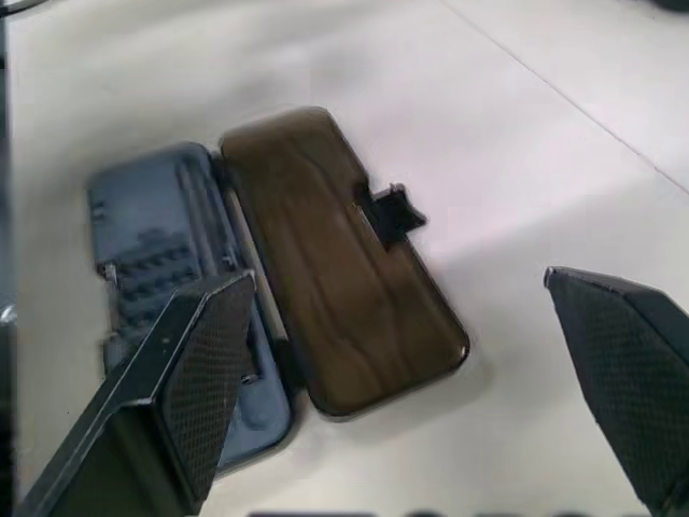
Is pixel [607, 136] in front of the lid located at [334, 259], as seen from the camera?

No

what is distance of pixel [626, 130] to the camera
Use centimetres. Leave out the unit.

28.8

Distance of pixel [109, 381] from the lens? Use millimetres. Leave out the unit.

61

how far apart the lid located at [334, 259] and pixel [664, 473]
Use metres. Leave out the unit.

0.180

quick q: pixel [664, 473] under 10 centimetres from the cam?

Yes

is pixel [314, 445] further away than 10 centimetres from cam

Yes

